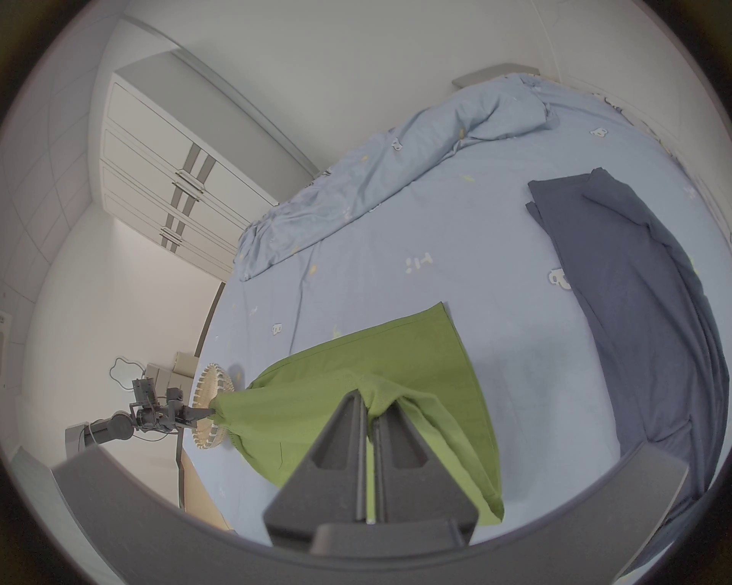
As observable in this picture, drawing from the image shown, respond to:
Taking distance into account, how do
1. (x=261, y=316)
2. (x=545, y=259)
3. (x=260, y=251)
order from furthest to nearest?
(x=260, y=251)
(x=261, y=316)
(x=545, y=259)

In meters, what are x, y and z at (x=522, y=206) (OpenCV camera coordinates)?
(0.260, -0.143, 0.257)

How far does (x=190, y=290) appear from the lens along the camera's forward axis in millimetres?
2259

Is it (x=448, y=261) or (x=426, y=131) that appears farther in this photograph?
(x=426, y=131)

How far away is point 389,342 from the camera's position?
294 millimetres

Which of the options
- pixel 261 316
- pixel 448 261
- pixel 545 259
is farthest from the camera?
pixel 261 316

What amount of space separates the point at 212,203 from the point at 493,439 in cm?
170.9

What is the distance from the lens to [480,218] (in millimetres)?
298

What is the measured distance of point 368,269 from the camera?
40.0 cm

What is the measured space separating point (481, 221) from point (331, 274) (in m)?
0.34

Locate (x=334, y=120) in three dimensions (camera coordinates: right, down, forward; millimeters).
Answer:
(-211, -1168, 1056)

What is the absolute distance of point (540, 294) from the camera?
0.20m

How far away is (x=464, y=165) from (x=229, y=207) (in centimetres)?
142.4

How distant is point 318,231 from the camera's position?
1.956 feet

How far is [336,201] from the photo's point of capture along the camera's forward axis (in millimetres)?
550

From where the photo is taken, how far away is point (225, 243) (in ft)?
4.82

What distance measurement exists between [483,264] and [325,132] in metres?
1.47

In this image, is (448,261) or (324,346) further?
(324,346)

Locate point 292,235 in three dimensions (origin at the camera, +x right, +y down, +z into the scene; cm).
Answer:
(-26.1, -20.7, 66.8)

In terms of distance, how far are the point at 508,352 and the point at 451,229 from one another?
0.23 m

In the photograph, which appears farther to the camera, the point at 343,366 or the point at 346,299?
the point at 346,299

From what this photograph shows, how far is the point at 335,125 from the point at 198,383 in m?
1.62

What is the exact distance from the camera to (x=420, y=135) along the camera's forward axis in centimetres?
42.2
